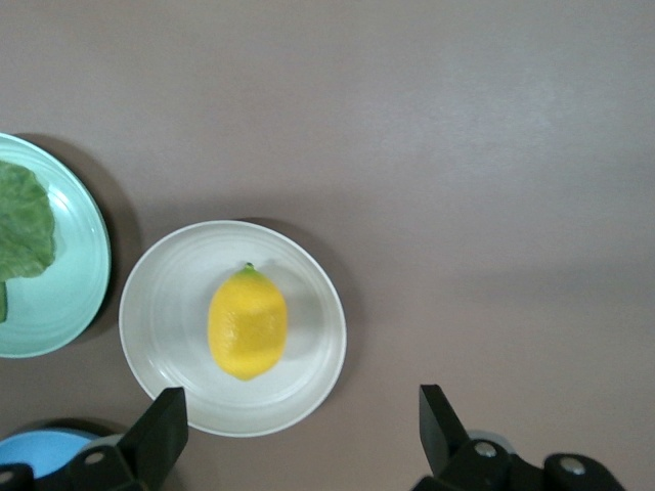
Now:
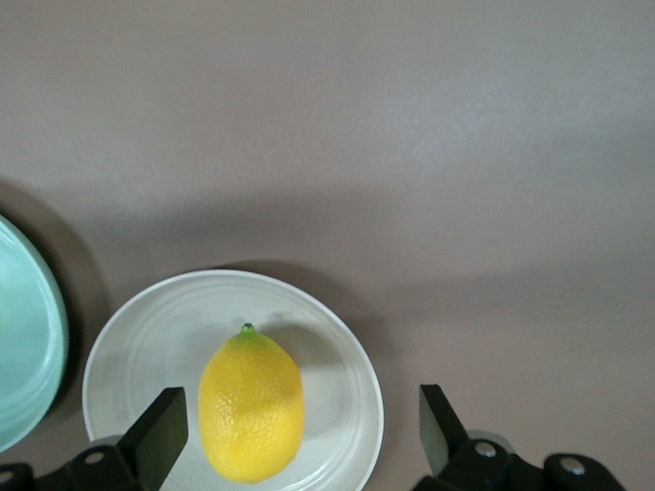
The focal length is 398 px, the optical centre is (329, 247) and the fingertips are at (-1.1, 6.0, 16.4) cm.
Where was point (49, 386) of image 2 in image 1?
[92, 304]
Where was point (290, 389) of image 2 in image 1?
[277, 310]
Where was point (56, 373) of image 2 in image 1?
[99, 295]
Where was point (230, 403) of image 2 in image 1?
[233, 314]
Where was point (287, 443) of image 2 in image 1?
[272, 349]
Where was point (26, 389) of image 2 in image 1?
[73, 306]
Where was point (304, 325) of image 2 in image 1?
[292, 270]
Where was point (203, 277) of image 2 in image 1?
[217, 226]
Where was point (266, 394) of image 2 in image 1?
[260, 311]
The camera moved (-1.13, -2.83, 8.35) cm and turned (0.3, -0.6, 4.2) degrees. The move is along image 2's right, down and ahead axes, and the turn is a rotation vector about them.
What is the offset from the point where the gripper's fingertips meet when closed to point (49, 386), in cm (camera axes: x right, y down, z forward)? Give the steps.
Same point in image 1: (92, 304)
Lens distortion: small
Corrected for the turn = (92, 304) rotated by (-0.3, 0.6, -4.2) degrees = (102, 323)
Disparity in y = 323 − 386 = -63 px
Pixels from centre = 323 − 247 = 76 px
Depth = (focal length × move down − pixels from centre × move ahead) ÷ disparity = (398 × (-2.83) − 76 × 8.35) ÷ (-63) = (-1126.34 − 634.6) ÷ (-63) = -1760.94 ÷ (-63) = 28.0 cm
Right of the camera ≈ -20.0 cm
Down from the camera ≈ 9.9 cm
From the fingertips = (right, down, depth) − fingertips = (-20.0, 9.9, 28.0) − (-1.1, 6.0, 16.4) = (-18.9, 3.9, 11.6) cm
Between the fingers? no
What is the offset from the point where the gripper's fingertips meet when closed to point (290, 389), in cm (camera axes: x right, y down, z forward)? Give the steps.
Same point in image 1: (277, 310)
Lens distortion: small
Corrected for the turn = (277, 310) rotated by (-0.3, 0.6, -4.2) degrees = (286, 316)
Disparity in y = 316 − 389 = -73 px
Pixels from centre = 316 − 247 = 69 px
Depth = (focal length × move down − pixels from centre × move ahead) ÷ disparity = (398 × (-2.83) − 69 × 8.35) ÷ (-73) = (-1126.34 − 576.15) ÷ (-73) = -1702.49 ÷ (-73) = 23.3 cm
Right of the camera = (x − centre x) × depth ÷ focal length = (290 − 329) × 23.3 ÷ 398 = -2.3 cm
Down from the camera = (y − centre y) × depth ÷ focal length = (389 − 247) × 23.3 ÷ 398 = 8.3 cm
From the fingertips = (right, down, depth) − fingertips = (-2.3, 8.3, 23.3) − (-1.1, 6.0, 16.4) = (-1.2, 2.3, 6.9) cm
Between the fingers? no
